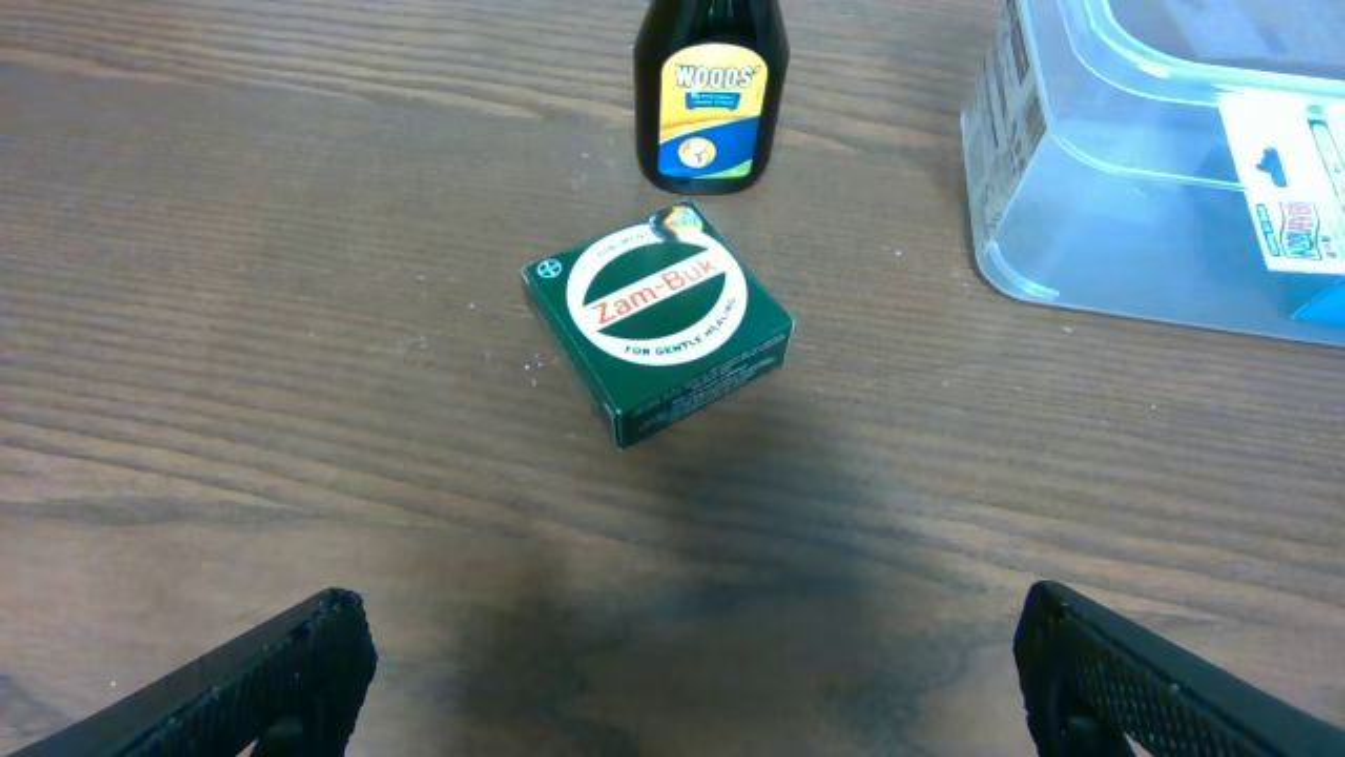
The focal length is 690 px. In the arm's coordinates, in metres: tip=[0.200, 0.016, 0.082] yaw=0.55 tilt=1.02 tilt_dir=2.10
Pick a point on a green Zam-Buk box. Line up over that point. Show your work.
Green Zam-Buk box: at (669, 324)
Where the gripper would land: (656, 707)
Gap right in the image ≈ 0.001 m
Gap up in the image ≈ 0.104 m
Image right, in the arm's axes = (cos(yaw), sin(yaw)) = (cos(0.55), sin(0.55)) = (0.853, 0.523)
Image up, in the arm's axes = (-sin(yaw), cos(yaw)) = (-0.523, 0.853)
Move = gap right × image right + gap up × image up = 0.001 × (0.853, 0.523) + 0.104 × (-0.523, 0.853) = (-0.054, 0.089) m
New position = tip + move = (0.200, 0.016) + (-0.054, 0.089) = (0.146, 0.105) m
Length of the move = √((-0.054)² + 0.089²) = 0.104 m
Lined up before moving (within 0.02 m)? 0.104 ≥ 0.02, so no
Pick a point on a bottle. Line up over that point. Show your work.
Bottle: at (711, 45)
Where the gripper would land: (656, 707)
Gap right in the image ≈ 0.012 m
Gap up in the image ≈ 0.186 m
Image right, in the arm's axes = (cos(yaw), sin(yaw)) = (cos(0.55), sin(0.55)) = (0.853, 0.523)
Image up, in the arm's axes = (-sin(yaw), cos(yaw)) = (-0.523, 0.853)
Move = gap right × image right + gap up × image up = 0.012 × (0.853, 0.523) + 0.186 × (-0.523, 0.853) = (-0.087, 0.165) m
New position = tip + move = (0.200, 0.016) + (-0.087, 0.165) = (0.113, 0.181) m
Length of the move = √((-0.087)² + 0.165²) = 0.187 m
Lined up before moving (within 0.02 m)? 0.187 ≥ 0.02, so no
